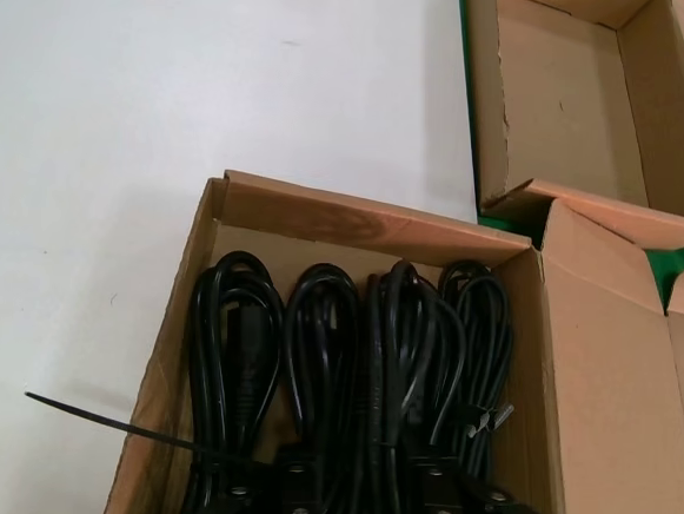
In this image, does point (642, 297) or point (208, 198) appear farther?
point (642, 297)

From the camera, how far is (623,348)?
31.9 centimetres

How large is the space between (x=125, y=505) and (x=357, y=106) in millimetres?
273

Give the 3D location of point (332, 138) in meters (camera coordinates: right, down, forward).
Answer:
(-0.006, -0.080, 0.315)

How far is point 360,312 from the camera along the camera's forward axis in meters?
0.24

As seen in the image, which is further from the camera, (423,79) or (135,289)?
(423,79)

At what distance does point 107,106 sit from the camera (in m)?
0.27

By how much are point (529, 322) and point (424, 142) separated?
0.491 feet

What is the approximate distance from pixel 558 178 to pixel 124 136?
12.65 inches

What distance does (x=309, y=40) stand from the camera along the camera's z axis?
33.6 centimetres

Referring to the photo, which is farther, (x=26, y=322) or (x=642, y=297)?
(x=642, y=297)

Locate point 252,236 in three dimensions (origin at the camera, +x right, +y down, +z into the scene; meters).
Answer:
(-0.052, -0.012, 0.269)

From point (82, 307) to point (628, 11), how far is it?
525mm

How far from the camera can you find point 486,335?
0.27 metres

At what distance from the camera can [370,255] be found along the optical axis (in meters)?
0.29

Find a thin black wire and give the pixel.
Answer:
[85, 415]

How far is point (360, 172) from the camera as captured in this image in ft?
1.03

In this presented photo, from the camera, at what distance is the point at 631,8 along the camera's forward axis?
0.44m
